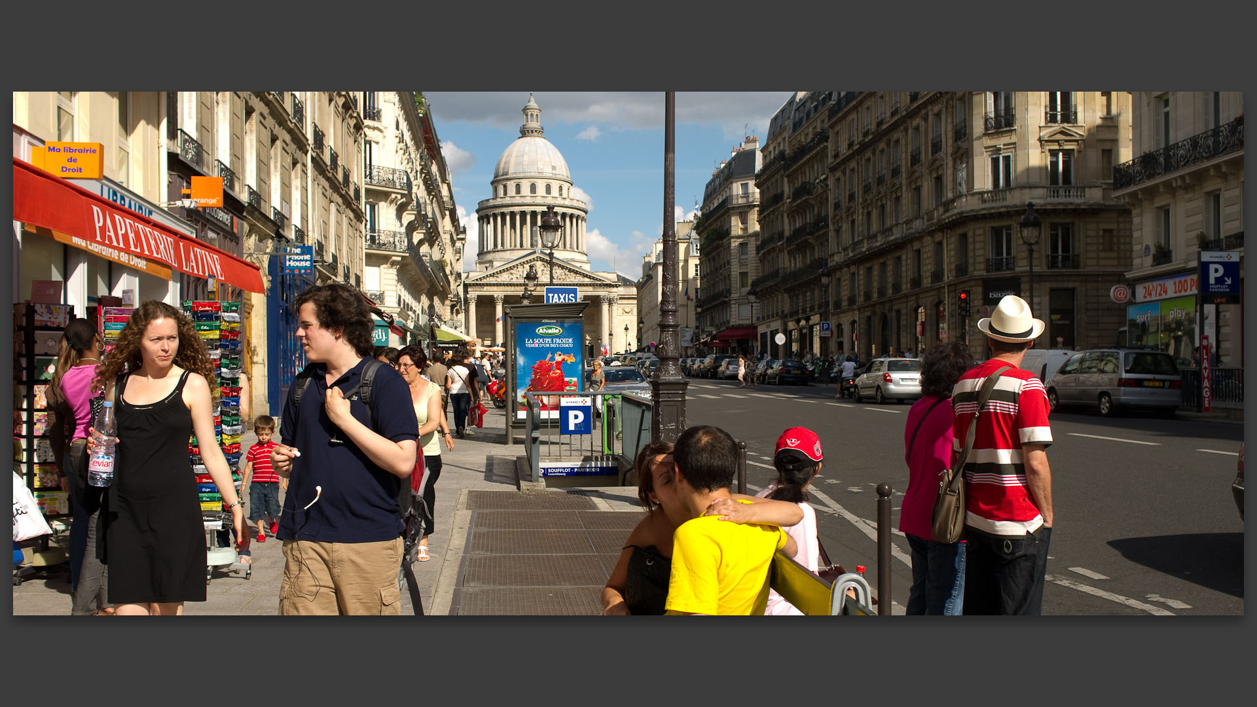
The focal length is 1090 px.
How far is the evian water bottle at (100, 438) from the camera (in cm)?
418.8
